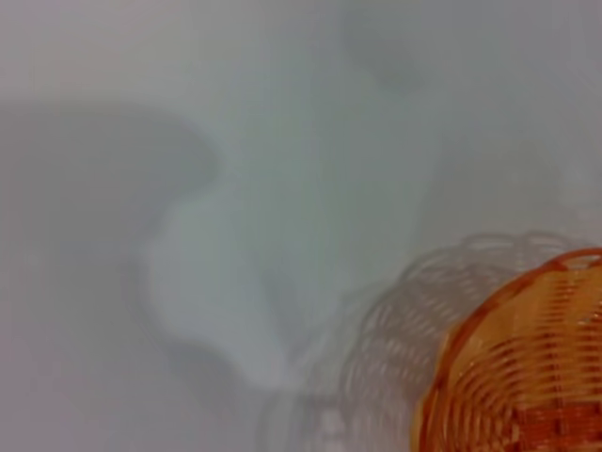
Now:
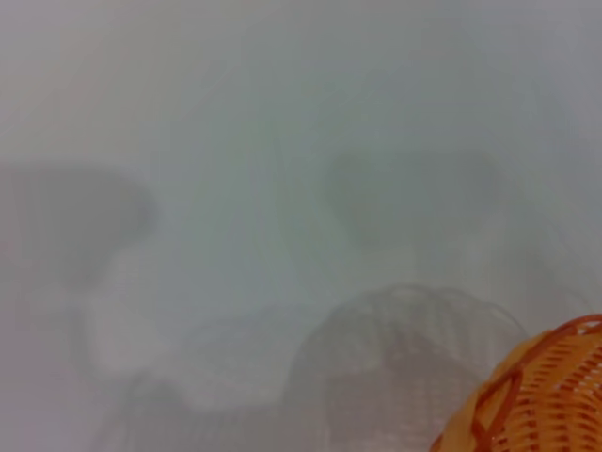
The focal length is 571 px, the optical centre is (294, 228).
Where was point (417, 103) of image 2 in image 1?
out of view
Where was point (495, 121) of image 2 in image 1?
out of view
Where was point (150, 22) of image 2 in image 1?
out of view
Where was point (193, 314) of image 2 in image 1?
[296, 43]
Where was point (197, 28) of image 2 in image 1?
out of view
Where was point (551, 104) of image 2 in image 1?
out of view
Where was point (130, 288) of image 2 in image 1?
[231, 30]
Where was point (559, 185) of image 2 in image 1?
out of view
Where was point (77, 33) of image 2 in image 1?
out of view
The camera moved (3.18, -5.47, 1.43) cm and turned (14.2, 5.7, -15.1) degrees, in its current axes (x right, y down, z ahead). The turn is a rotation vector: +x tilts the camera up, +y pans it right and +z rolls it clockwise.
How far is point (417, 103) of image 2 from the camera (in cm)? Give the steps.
Same point in image 1: out of view, so can't triangulate
Depth by eye ~ 34.3 cm
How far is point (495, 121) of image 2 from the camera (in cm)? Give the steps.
Same point in image 1: out of view, so can't triangulate
Depth by eye ~ 36.8 cm
